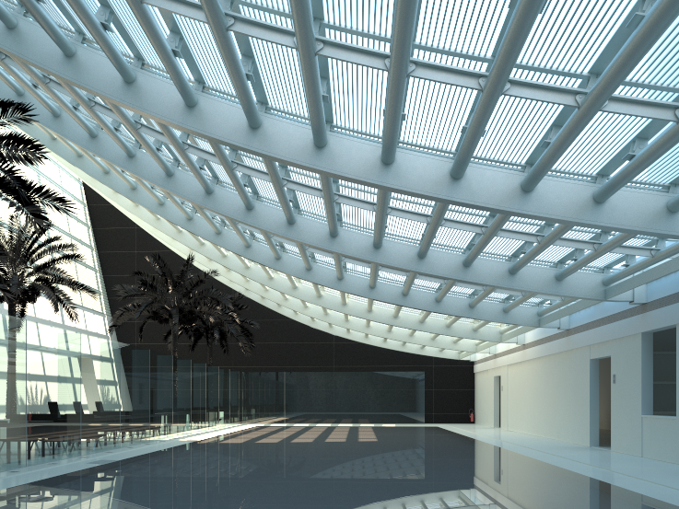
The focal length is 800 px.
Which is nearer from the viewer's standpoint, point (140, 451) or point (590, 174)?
point (590, 174)

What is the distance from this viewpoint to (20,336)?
1379 centimetres

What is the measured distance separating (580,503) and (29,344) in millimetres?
9794

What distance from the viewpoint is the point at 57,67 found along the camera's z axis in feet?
38.8

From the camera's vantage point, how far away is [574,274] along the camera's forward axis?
56.6 feet

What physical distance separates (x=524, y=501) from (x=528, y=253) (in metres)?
6.55

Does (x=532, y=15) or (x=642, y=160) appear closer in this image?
(x=532, y=15)

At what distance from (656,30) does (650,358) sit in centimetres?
1195

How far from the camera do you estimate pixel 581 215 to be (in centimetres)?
1127

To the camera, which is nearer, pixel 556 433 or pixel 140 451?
pixel 140 451

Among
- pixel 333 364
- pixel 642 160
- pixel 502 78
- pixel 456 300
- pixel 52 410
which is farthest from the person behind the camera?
pixel 333 364

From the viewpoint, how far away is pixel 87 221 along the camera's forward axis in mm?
42563

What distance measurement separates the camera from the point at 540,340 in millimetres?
26700

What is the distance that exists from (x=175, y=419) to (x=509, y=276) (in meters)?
12.9

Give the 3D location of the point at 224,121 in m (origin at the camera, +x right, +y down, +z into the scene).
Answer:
(-1.62, -1.83, 11.64)

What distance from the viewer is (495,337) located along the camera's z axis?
29.1 metres

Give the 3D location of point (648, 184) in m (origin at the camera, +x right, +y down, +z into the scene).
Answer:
(4.14, -0.89, 11.45)

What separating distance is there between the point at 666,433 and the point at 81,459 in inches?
454

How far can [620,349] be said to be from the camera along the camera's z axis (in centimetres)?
1861

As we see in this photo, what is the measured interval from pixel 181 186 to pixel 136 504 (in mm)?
9875

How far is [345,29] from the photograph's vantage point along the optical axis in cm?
870

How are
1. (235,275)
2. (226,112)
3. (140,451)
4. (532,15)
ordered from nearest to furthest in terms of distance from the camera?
1. (532,15)
2. (226,112)
3. (140,451)
4. (235,275)

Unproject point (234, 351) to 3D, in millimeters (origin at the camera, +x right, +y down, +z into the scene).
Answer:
(-5520, 5044, 41933)
